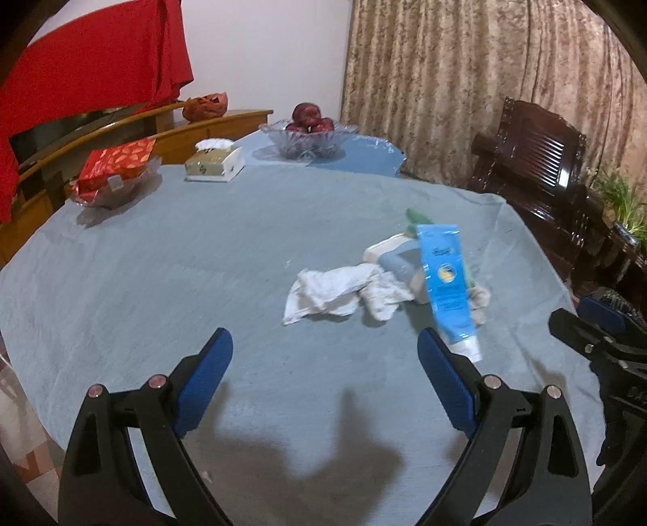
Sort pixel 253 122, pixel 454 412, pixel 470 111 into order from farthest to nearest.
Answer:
1. pixel 470 111
2. pixel 253 122
3. pixel 454 412

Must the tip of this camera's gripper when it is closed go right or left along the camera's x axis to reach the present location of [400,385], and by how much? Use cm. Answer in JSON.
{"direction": "right", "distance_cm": 6.0}

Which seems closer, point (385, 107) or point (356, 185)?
point (356, 185)

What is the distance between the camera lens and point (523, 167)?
1227 mm

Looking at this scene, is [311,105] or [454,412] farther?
[311,105]

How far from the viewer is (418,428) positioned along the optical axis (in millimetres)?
146

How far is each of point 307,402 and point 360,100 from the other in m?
2.584

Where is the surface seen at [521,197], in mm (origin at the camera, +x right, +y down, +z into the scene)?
(1143, -401, 1079)

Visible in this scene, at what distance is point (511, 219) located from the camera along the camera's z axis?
366 mm

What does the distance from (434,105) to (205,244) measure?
2.203m

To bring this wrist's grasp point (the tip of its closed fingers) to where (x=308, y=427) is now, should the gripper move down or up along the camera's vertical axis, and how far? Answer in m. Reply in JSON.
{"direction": "down", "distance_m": 0.079}

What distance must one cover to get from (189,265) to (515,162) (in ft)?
6.350

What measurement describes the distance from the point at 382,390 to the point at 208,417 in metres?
0.135

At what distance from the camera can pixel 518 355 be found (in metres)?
0.187

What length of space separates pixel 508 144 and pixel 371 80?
1398 mm

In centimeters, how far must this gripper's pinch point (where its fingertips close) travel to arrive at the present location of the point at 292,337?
8.8

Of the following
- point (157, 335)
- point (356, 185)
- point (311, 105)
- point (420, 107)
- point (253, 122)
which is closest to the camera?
point (157, 335)

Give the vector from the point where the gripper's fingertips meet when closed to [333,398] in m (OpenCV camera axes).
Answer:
(0.006, 0.065, 0.037)

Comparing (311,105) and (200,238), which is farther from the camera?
(311,105)

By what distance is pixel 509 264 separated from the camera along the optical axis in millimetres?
301

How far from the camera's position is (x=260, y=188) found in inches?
17.55

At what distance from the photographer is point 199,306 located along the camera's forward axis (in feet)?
0.738

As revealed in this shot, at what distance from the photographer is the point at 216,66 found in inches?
43.68

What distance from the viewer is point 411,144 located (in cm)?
198.5

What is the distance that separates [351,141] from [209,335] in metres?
0.848

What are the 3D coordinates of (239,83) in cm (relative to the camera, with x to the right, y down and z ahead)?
(-60.6, -127.9, 131.8)

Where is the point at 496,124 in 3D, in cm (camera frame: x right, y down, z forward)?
(133.8, -110.7, 136.6)
